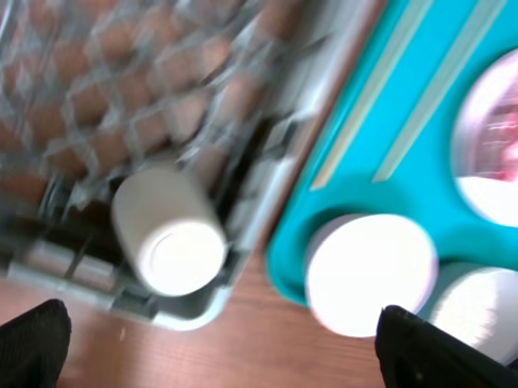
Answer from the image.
Q: The grey dish rack @ (5,161) sits toward which compass direction, east or west, if this photo was taken with the camera level and looking south?
[1] west [2] east
A: [2] east
Q: Pushed sideways the short way to the frame's border, which border does the teal plastic serving tray @ (419,195) hit, right or left?
[1] left [2] right
A: [2] right
